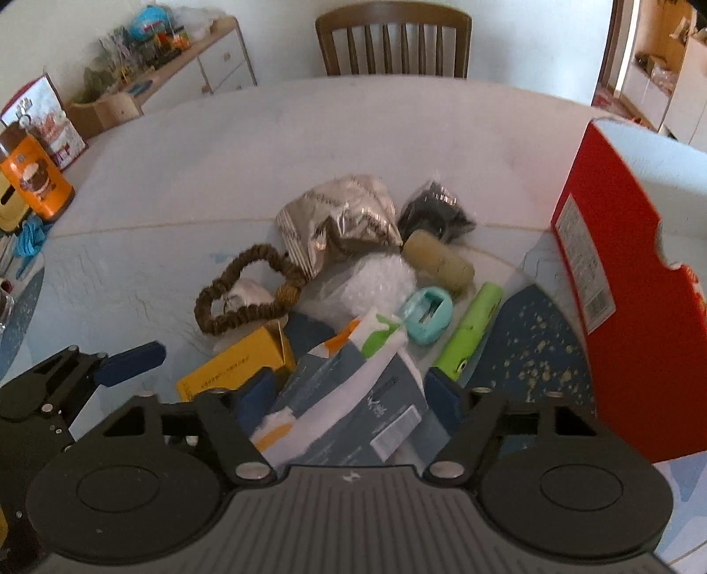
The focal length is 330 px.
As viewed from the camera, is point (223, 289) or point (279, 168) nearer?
point (223, 289)

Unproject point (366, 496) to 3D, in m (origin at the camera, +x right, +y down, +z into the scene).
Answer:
(0.003, 0.033, 0.047)

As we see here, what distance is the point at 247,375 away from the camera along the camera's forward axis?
0.593 ft

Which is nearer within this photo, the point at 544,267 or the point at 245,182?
the point at 544,267

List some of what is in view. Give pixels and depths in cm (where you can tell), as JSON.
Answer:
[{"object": "red box", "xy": [636, 283]}, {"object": "teal sharpener", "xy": [427, 316], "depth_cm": 20.4}, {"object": "small black bag", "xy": [435, 212], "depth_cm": 23.5}, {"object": "green marker", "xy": [471, 331], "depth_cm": 19.4}, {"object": "grey-blue packet", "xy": [349, 402], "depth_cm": 14.5}, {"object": "crumpled silver bag", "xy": [340, 217], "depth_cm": 21.7}]

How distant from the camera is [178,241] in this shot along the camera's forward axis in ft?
0.96

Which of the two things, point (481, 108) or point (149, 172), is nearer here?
point (481, 108)

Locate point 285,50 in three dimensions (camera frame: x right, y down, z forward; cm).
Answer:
(-22.7, -85.3, 90.7)

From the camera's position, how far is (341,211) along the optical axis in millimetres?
217

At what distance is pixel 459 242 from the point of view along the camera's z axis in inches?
9.75

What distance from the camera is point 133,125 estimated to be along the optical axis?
1.605 feet

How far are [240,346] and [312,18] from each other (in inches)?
44.02

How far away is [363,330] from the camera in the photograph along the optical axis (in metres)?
0.16

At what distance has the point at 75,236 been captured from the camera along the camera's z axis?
339mm

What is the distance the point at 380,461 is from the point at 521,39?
4.035 ft

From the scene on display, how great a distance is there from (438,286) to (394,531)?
18.9 centimetres

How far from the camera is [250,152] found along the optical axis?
1.146ft

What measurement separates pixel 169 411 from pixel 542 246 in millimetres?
272
